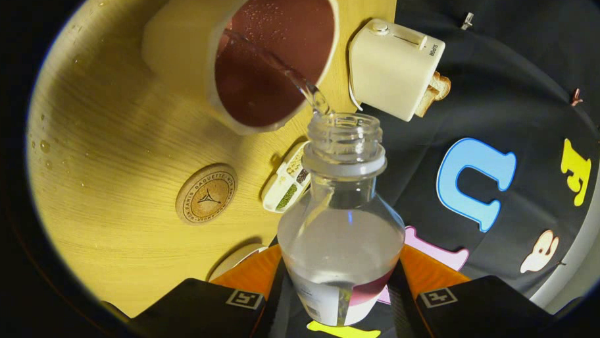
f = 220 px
**Question:** Judging from the image, how far is the bottle at pixel 341,236 from pixel 419,214? Answer in centimeters. Round it.
**Answer:** 60 centimeters

**Question:** what is distance of the round wooden coaster at pixel 206,193 to the camera
Answer in centimeters. Round it.
**Answer:** 23 centimeters

**Question:** Estimate how far from the lens the small white compartmented box at pixel 291,179 is. Answer in centimeters. Round it.
**Answer:** 36 centimeters

**Question:** How much farther into the scene does the cream toaster at pixel 393,70 lie than pixel 308,163? Answer in centimeters. Round it.
**Answer:** 20 centimeters

